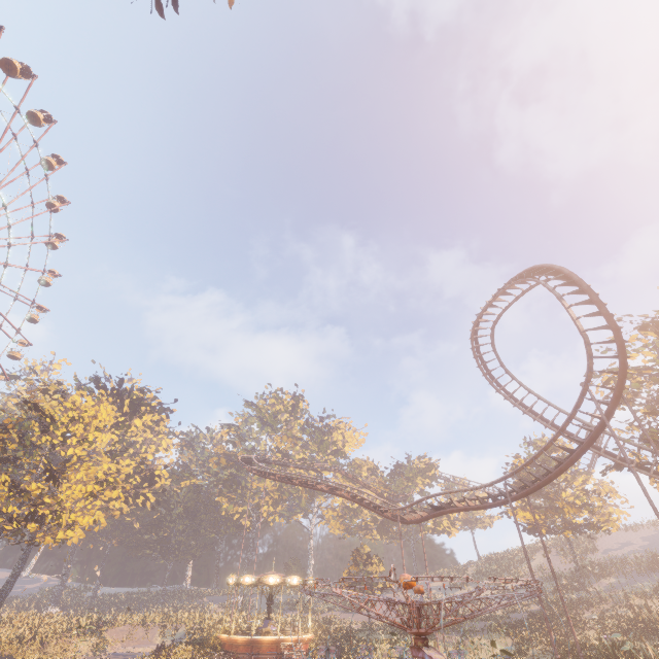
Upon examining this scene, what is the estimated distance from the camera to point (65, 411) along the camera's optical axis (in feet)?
99.8

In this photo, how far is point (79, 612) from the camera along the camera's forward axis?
55.0 meters

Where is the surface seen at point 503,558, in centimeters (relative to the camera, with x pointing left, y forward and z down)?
(-3107, 5900, 4102)

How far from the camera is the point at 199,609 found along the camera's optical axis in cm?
5344

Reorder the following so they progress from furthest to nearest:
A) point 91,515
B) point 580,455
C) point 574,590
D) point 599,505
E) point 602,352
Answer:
point 574,590, point 599,505, point 91,515, point 602,352, point 580,455

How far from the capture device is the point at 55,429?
2950 cm

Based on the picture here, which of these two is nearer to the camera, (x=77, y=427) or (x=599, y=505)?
(x=77, y=427)

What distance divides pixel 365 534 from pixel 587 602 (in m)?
43.6

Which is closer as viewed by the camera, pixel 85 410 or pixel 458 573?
pixel 85 410

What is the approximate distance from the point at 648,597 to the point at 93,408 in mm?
55894

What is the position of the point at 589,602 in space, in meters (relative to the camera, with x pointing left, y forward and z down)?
(-26.26, 33.28, 27.61)

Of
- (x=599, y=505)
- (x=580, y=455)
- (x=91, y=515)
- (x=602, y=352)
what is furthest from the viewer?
(x=599, y=505)

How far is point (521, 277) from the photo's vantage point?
24.8 metres

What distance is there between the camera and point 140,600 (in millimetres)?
61188

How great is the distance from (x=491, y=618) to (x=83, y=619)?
41.3m

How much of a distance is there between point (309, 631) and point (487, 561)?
43.3 m

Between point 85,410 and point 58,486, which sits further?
point 85,410

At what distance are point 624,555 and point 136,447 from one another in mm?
83050

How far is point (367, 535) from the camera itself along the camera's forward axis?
70562mm

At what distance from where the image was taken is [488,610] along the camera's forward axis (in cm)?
1203

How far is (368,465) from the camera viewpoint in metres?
71.1

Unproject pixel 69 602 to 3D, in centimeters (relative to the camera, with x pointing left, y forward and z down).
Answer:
(4653, 5897, 4893)

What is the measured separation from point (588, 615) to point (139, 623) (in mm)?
45782
